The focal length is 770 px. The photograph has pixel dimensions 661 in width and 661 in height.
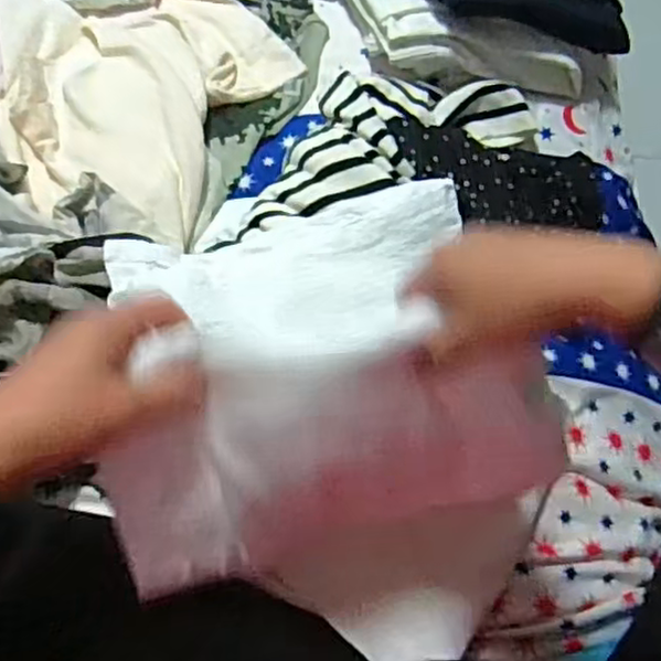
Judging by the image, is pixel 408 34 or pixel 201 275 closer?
pixel 201 275

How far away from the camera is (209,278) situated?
1.782ft

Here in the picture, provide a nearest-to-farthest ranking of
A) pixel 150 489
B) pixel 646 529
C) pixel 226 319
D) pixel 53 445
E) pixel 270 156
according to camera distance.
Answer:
pixel 53 445 < pixel 150 489 < pixel 226 319 < pixel 646 529 < pixel 270 156

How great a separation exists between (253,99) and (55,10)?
0.233 metres

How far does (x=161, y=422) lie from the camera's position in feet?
1.276

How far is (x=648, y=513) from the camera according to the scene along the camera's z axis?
2.107ft

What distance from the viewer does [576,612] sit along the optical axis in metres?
0.575

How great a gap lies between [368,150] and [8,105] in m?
0.327

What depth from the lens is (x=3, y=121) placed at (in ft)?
2.179

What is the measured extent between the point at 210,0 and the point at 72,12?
0.464 feet

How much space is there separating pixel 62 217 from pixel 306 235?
21.1cm

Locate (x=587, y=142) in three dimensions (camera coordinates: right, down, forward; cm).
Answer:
(27.0, -19.8, 77.8)

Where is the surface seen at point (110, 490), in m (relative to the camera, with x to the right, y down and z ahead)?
(-0.107, 0.077, 0.395)

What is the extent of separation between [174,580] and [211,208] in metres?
0.337

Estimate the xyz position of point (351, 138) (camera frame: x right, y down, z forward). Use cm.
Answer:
(1.7, -15.6, 60.7)

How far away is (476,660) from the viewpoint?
561 millimetres

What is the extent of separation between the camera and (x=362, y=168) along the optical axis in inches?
23.17

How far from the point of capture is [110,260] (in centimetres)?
55.6

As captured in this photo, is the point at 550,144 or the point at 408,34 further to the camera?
the point at 550,144

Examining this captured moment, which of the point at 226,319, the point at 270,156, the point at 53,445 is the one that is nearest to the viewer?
the point at 53,445

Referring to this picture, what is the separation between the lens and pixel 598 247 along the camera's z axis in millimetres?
319

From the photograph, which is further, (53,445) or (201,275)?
(201,275)
